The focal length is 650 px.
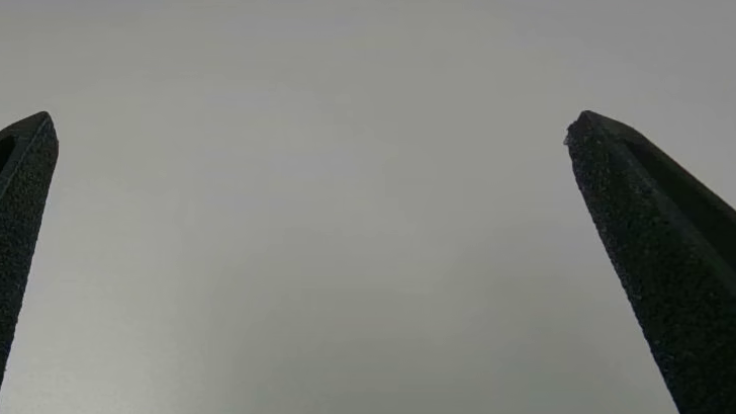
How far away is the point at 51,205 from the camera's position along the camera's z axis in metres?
0.264

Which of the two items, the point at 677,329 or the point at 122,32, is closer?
the point at 677,329

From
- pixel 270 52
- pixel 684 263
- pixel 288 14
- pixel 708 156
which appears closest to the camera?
pixel 684 263

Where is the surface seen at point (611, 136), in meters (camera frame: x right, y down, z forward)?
(0.041, -0.012, 0.119)

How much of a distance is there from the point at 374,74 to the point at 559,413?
0.605 ft

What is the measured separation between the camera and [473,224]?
276mm

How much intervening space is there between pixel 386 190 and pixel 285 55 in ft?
0.360

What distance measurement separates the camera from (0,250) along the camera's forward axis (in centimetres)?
8.8

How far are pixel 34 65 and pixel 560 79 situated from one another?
27.9 centimetres

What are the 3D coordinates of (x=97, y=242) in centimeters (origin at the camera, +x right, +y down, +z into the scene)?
(-11.0, 1.5, 25.4)

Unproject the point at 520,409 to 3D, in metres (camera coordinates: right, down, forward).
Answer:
(0.047, 0.064, 0.225)

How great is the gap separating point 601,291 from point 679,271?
167 millimetres

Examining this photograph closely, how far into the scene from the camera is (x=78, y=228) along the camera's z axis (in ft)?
0.846

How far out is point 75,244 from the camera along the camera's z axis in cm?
25.2

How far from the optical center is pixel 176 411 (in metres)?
0.212

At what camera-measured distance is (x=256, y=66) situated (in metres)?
0.339

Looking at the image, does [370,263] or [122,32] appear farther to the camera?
[122,32]

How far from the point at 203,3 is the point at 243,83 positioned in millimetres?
86

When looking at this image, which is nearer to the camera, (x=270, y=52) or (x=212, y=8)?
(x=270, y=52)

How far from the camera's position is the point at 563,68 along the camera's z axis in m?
0.352

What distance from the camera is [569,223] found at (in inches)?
11.04

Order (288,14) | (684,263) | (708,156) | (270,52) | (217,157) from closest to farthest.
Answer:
1. (684,263)
2. (217,157)
3. (708,156)
4. (270,52)
5. (288,14)

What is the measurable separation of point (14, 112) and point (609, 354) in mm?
282
